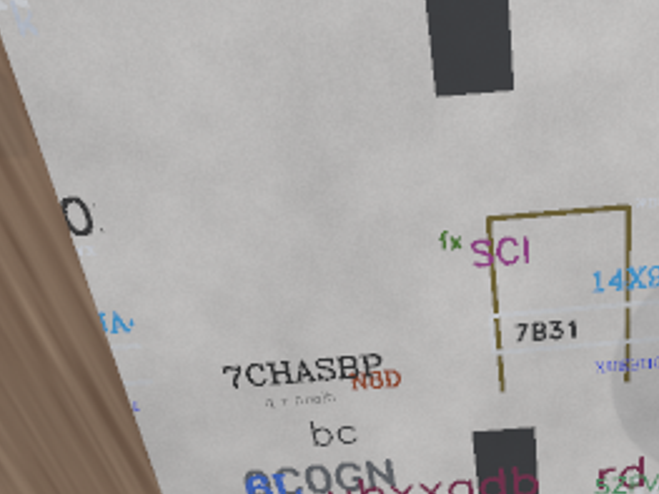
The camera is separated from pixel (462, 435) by 9.3 inches.
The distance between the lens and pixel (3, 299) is 9.5 inches.
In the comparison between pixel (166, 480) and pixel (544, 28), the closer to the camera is pixel (544, 28).
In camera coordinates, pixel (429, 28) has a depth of 7.8 inches.
